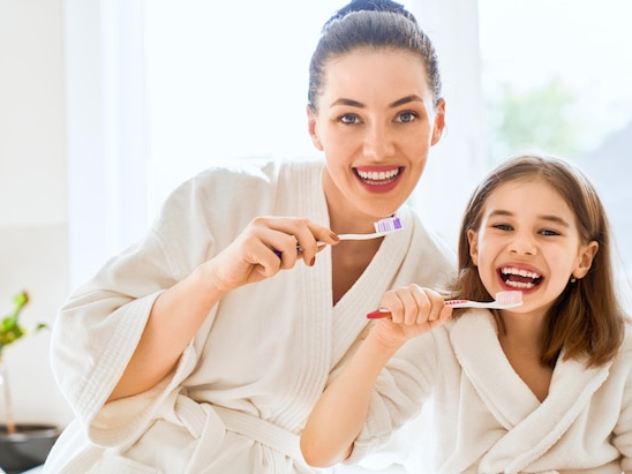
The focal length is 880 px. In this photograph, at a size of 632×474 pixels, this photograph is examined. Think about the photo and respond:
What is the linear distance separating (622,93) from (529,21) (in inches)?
10.9

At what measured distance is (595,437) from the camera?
52.3 inches

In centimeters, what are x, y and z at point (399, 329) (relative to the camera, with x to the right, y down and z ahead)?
(12, 13, 122)

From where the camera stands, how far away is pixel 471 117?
1.99 metres

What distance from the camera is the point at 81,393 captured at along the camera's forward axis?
1.27 meters

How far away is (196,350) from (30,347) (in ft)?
2.91

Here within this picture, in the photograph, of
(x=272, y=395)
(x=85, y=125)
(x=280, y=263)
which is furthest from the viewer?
(x=85, y=125)

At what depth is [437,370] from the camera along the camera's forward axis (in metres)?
1.38

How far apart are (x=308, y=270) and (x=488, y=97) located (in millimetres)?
883

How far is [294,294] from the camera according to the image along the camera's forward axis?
1.41 metres

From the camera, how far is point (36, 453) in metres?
1.92

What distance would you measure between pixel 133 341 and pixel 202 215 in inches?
9.6

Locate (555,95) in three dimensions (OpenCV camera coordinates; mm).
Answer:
(569, -337, 2088)

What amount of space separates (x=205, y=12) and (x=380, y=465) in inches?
47.1

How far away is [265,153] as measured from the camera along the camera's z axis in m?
2.13

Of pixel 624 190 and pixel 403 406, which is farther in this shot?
pixel 624 190

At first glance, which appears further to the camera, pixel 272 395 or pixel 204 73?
pixel 204 73

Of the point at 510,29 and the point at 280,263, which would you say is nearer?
the point at 280,263

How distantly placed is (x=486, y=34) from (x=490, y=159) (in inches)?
11.7

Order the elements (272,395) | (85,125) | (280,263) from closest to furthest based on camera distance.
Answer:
(280,263) → (272,395) → (85,125)

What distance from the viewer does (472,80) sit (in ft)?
6.54

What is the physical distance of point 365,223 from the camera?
1.46 meters

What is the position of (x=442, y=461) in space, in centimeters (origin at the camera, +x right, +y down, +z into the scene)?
(20, 35, 136)
